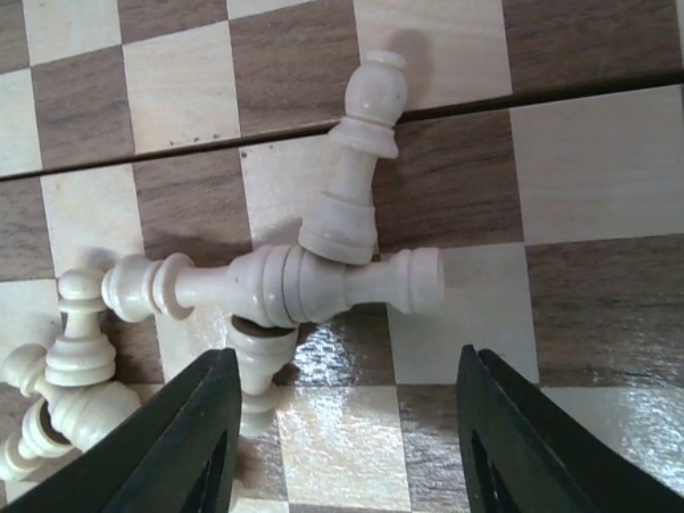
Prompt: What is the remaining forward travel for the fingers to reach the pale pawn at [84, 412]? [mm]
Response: 18 millimetres

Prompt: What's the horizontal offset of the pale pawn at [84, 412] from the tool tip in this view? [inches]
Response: Left 2.5 inches

